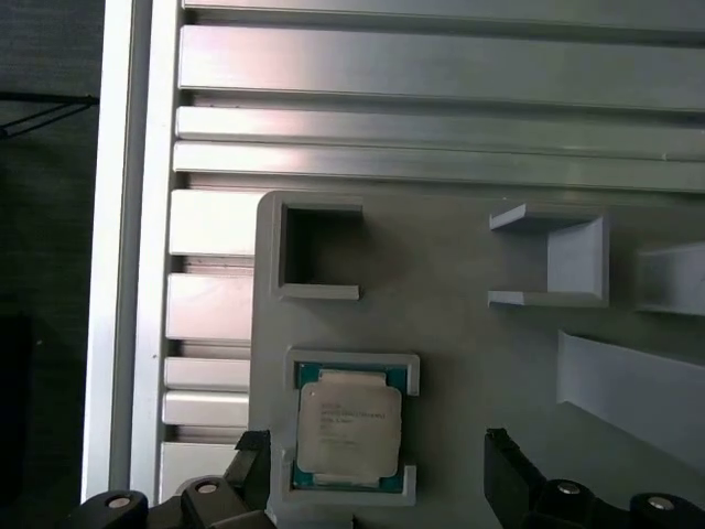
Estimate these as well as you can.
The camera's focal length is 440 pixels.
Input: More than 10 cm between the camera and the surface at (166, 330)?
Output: yes
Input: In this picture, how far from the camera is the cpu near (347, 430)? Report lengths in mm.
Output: 183 mm
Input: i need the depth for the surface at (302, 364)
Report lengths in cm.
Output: 18.8 cm
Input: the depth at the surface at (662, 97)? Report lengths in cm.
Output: 21.1 cm
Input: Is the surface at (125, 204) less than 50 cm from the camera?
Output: yes
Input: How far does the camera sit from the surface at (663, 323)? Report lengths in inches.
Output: 7.9 in
